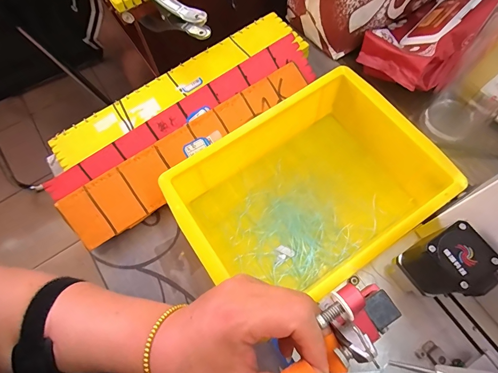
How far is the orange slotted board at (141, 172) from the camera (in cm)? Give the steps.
Edge pixels: (69, 227), (305, 85)
Real span ≈ 33.2 cm
Apparent span = sqrt((305 - 69)^2 + (227 - 85)^2) = 275 px
Focal length ≈ 320 px
Distance from the camera = focal length * real span / apparent span = 320 * 33.2 / 275 = 38.6 cm
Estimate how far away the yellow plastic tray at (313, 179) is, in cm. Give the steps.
Edge pixels: (203, 266), (420, 130)
Real span ≈ 27.7 cm
Apparent span = sqrt((420 - 203)^2 + (266 - 130)^2) = 256 px
Distance from the camera = focal length * real span / apparent span = 320 * 27.7 / 256 = 34.6 cm
